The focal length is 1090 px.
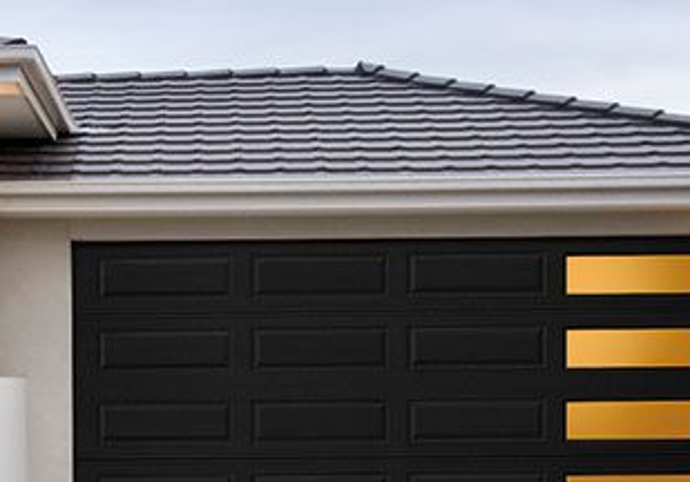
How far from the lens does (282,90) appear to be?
12.1 m

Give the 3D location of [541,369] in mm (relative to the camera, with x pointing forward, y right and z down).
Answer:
(9763, 1684, 1117)

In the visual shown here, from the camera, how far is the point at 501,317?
9759mm

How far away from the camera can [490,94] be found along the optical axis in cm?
1171

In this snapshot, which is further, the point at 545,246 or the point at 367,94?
the point at 367,94

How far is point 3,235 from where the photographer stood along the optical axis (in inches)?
363

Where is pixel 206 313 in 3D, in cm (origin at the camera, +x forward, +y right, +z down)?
(944, -121, 63)

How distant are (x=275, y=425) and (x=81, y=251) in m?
2.28

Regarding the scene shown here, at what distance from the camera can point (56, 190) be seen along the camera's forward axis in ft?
29.1

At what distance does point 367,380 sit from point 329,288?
0.86m

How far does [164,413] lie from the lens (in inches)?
369

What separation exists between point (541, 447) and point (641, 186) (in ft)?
7.85

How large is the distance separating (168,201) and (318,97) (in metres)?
3.26

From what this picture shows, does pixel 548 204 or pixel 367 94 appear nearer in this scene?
pixel 548 204

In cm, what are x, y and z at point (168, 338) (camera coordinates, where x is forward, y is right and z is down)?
(941, -154, 85)

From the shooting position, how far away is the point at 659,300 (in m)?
9.90

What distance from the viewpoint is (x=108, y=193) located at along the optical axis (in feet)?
29.3

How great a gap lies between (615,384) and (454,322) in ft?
4.85

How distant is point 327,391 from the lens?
9.56 m

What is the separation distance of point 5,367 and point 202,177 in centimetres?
238

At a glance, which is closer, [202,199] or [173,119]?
[202,199]
